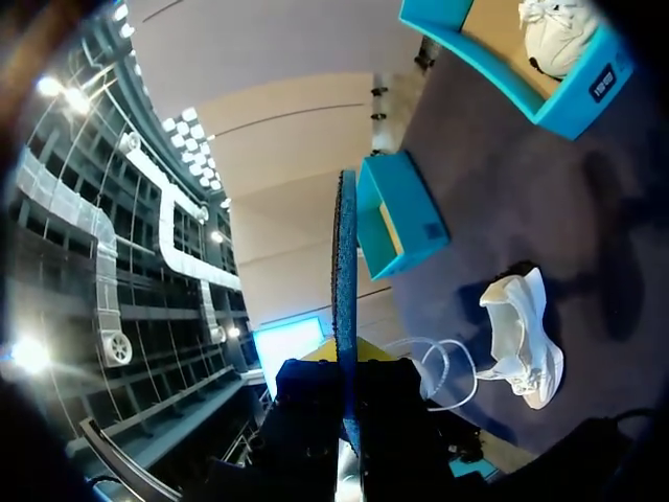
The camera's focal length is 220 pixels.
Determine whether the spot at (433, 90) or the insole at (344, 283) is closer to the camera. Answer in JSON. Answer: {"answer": "insole at (344, 283)"}
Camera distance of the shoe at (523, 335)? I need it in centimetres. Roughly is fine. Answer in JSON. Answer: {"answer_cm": 24}
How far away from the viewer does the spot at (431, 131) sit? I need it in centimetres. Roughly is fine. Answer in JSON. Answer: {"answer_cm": 46}
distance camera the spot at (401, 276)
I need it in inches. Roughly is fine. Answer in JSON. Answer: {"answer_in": 36}
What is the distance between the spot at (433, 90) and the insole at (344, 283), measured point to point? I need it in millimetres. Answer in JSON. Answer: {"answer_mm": 535}
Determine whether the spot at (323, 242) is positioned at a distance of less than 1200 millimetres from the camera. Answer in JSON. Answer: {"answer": false}
